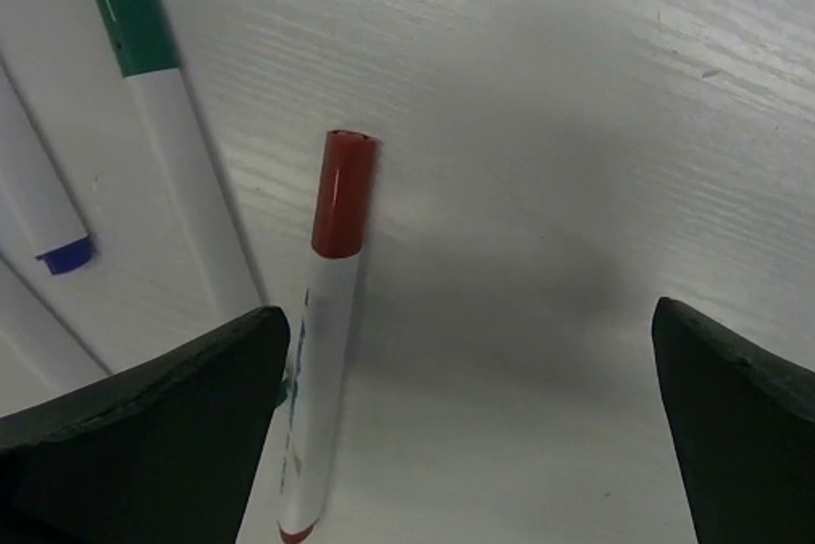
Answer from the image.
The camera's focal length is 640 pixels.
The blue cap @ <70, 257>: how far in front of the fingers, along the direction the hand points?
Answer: 0.021 meters
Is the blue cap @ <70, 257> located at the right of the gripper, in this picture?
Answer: No
